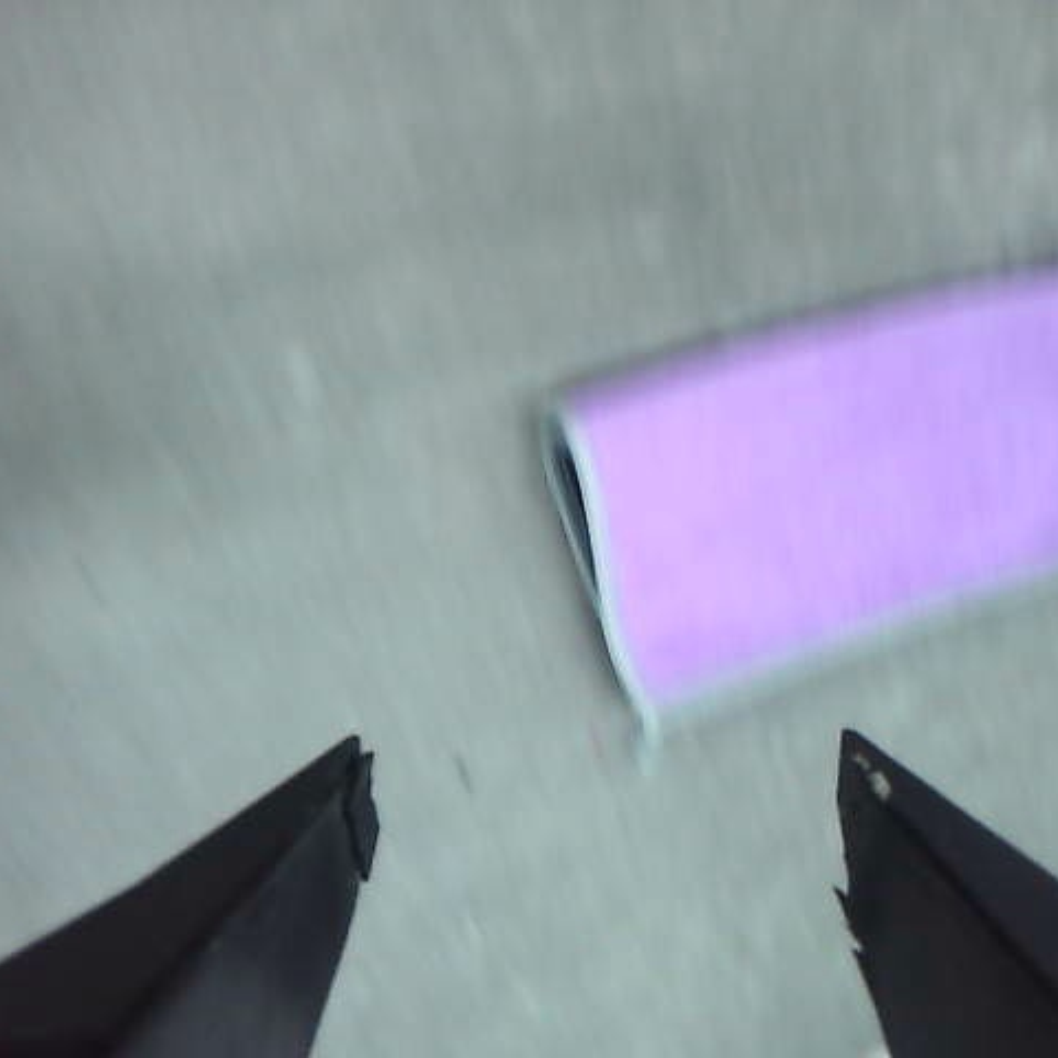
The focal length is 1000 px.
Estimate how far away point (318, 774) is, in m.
0.11
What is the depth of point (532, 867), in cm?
32.2
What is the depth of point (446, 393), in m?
0.32
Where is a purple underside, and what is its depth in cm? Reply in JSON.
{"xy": [799, 486], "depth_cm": 34.5}
